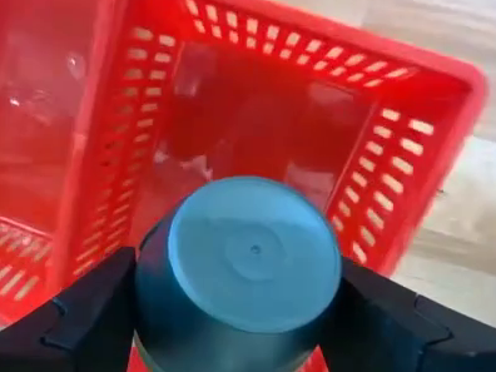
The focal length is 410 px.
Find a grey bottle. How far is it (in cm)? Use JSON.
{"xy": [238, 287], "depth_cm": 7.3}
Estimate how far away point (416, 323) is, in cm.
6.4
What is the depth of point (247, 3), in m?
0.120
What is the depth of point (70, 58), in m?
0.189
